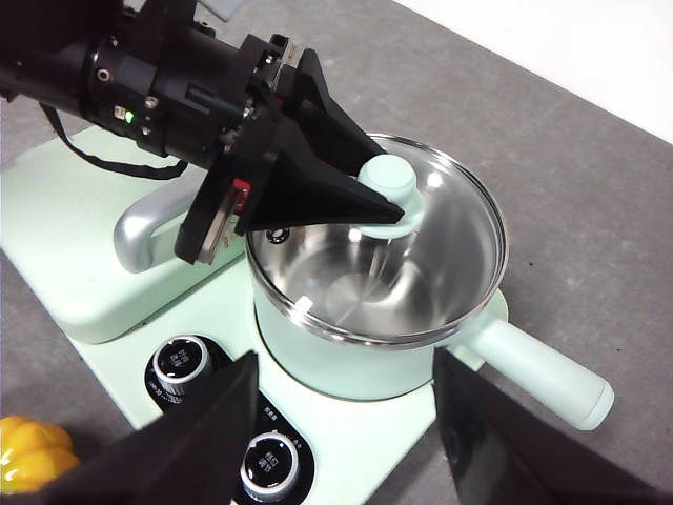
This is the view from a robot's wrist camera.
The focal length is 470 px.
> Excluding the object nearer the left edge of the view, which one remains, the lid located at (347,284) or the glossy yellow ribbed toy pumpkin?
the lid
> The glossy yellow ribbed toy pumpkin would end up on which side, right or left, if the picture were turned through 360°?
left
